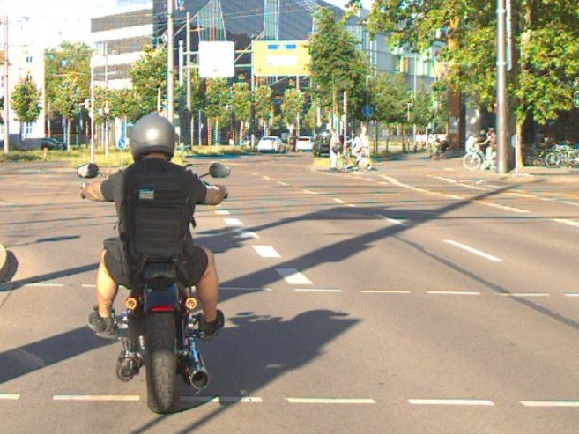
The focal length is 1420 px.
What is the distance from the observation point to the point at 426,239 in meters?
20.5

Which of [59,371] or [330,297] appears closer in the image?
[59,371]

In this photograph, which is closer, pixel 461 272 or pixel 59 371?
pixel 59 371

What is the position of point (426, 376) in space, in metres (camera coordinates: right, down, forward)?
(0.86, 0.96, 9.27)

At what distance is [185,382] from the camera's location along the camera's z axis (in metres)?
7.34

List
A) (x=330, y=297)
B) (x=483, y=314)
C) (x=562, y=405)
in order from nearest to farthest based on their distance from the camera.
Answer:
(x=562, y=405), (x=483, y=314), (x=330, y=297)

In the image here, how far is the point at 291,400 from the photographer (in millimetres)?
8185

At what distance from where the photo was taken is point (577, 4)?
63157 millimetres

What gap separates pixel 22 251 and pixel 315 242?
4.26 meters

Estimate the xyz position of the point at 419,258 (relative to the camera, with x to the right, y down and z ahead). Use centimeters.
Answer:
(158, 47, 1778)

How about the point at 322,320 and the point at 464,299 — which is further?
the point at 464,299

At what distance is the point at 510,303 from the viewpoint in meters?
13.7

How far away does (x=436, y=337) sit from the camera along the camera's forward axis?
1103 centimetres

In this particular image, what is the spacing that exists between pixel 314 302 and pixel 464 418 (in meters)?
5.07

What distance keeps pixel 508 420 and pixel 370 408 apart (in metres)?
0.74

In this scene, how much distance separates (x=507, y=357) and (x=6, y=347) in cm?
348

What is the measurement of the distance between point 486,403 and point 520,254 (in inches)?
404

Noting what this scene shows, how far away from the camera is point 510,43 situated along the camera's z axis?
5985cm

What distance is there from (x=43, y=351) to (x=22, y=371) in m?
0.70

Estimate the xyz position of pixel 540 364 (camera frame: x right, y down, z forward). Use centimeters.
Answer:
(168, 94, 985)

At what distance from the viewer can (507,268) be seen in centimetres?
1688

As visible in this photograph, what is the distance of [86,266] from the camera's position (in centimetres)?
1596

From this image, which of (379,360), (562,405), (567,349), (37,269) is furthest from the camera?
(37,269)
